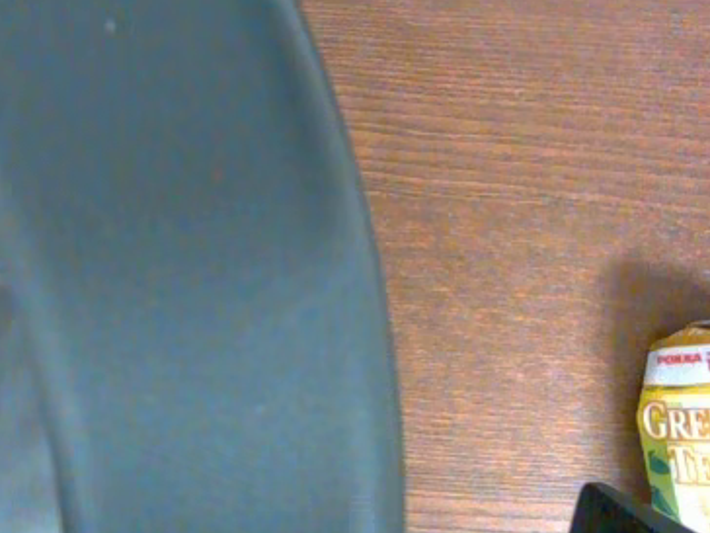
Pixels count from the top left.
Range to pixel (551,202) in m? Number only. 0.324
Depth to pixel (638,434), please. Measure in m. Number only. 0.318
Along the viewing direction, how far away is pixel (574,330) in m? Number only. 0.320
